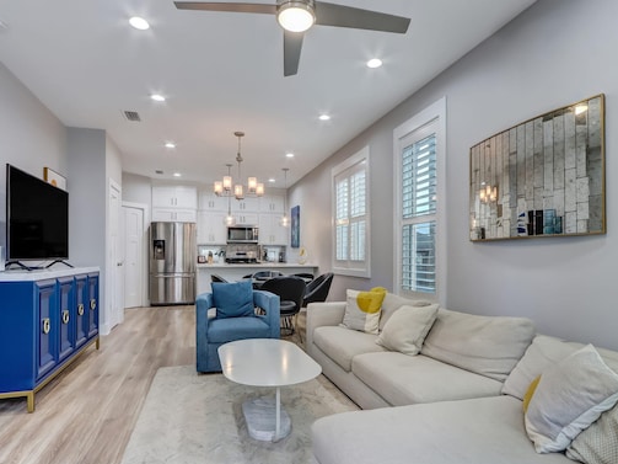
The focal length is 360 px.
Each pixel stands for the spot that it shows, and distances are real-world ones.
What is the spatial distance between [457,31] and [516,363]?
235 centimetres

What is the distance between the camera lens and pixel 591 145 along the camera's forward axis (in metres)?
2.01

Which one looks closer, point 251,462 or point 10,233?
point 251,462

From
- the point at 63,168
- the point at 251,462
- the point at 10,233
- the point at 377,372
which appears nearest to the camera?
the point at 251,462

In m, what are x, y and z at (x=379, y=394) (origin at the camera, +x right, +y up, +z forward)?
(0.45, -1.03, 2.27)

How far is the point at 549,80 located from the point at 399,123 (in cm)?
180

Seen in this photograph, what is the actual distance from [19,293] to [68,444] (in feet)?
3.84

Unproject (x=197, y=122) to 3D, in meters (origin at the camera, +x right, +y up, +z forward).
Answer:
(-1.40, 1.37, 4.64)

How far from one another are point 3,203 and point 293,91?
2955 millimetres

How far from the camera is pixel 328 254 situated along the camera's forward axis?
614 centimetres

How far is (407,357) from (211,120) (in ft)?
11.7

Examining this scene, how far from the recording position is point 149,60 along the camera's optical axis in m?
3.20

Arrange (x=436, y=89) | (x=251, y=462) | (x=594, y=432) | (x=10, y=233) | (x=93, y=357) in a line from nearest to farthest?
(x=594, y=432)
(x=251, y=462)
(x=10, y=233)
(x=436, y=89)
(x=93, y=357)

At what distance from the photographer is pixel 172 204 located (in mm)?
8326

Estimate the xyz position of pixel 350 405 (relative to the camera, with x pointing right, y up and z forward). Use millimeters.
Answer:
(318, -1307, 2692)

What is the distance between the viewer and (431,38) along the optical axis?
283 cm

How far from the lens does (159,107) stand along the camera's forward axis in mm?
4188

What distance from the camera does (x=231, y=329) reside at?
3.47 metres

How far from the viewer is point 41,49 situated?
308 cm

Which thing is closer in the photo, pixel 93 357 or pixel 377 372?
pixel 377 372

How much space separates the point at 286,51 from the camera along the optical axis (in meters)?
2.24

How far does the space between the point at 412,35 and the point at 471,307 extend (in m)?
2.17

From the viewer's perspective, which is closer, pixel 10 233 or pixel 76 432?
pixel 76 432
